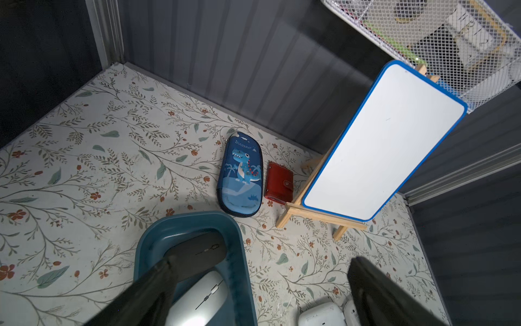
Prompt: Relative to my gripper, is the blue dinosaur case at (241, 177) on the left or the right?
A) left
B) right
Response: A

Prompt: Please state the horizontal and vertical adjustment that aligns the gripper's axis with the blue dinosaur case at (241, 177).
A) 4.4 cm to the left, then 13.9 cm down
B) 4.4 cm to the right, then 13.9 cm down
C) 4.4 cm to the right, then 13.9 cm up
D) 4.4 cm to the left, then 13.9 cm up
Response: A

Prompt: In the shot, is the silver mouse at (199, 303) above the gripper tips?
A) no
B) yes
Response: A

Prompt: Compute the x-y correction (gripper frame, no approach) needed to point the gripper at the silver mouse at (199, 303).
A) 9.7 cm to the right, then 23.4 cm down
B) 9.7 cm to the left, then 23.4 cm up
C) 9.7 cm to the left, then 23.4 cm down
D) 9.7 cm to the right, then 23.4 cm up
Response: C

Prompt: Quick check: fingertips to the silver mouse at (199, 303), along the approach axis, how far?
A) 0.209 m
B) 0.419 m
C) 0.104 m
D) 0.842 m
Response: C

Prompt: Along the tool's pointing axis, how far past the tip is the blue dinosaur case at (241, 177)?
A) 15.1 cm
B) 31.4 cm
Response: B

